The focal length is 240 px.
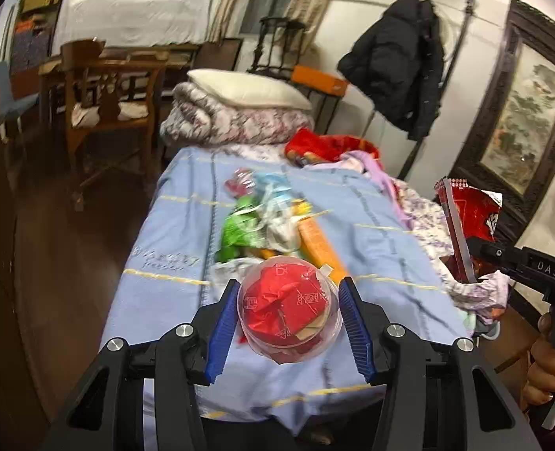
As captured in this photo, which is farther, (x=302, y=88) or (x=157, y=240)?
(x=302, y=88)

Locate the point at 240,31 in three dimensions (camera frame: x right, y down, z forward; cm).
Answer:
(-47.6, -227.1, 214.3)

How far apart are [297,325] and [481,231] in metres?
0.209

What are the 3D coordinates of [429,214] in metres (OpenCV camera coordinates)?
(0.716, -0.052, 0.984)

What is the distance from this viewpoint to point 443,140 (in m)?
1.242

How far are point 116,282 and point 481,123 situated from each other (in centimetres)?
187.1

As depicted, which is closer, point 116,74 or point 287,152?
point 116,74

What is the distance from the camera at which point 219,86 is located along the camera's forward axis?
99.3 centimetres

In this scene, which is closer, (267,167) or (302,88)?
(267,167)

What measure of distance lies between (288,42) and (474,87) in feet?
4.886

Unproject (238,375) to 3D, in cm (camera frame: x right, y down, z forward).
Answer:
(-3.8, 13.8, 19.0)

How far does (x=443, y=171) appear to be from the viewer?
1.300 metres

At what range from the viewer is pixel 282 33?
1.609m

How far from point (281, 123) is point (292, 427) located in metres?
1.289

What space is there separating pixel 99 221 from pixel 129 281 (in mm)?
954

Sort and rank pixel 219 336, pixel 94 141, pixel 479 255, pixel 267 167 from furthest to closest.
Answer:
pixel 94 141, pixel 267 167, pixel 479 255, pixel 219 336

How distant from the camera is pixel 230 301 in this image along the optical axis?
0.342 ft

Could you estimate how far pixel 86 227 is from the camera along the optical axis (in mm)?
853

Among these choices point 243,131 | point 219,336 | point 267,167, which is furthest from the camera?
point 243,131

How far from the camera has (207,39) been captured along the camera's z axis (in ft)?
7.417

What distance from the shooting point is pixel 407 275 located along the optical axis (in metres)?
0.352

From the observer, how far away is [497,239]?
169mm

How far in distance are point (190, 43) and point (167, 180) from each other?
121.31 inches
